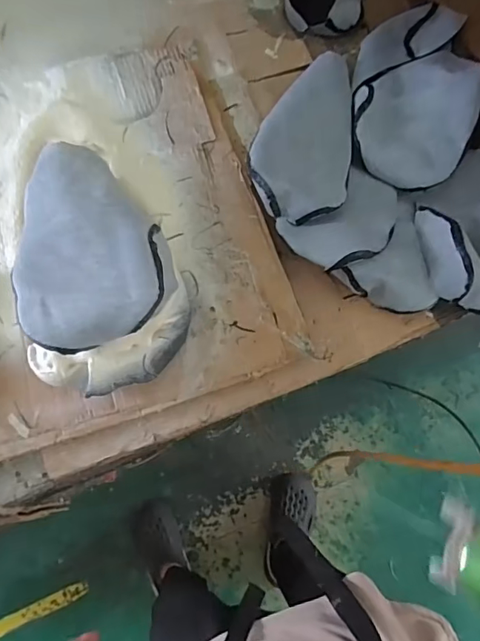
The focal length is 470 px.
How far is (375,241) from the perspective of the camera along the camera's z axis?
0.647 meters

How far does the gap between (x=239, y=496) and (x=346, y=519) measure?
0.316 meters

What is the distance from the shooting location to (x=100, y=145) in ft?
2.312

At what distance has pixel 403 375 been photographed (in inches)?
56.85

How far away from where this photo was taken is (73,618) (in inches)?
50.37

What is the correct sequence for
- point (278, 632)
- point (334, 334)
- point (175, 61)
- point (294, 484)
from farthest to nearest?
point (294, 484)
point (175, 61)
point (334, 334)
point (278, 632)

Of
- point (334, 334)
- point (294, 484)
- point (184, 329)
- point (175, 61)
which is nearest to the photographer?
point (184, 329)

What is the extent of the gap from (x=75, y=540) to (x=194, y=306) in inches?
39.17

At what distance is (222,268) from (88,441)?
311mm

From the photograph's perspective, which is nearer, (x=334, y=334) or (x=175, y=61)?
(x=334, y=334)

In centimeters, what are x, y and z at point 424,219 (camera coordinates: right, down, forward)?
(28.3, -15.5, 71.3)

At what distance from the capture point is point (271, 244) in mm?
696

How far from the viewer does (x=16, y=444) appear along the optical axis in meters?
0.638

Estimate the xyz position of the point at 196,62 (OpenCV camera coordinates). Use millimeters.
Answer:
(-73, -433, 783)

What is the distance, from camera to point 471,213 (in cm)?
75.7

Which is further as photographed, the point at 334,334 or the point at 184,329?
the point at 334,334

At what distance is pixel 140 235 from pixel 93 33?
0.492 meters

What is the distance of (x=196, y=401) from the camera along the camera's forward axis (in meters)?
0.662

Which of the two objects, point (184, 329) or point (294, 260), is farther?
point (294, 260)

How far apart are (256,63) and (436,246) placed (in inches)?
17.07

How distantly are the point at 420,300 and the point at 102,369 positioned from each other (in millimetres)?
458

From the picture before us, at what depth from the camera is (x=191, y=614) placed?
62.3 cm

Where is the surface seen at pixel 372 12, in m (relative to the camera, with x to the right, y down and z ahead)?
(0.256, -0.594, 0.899)
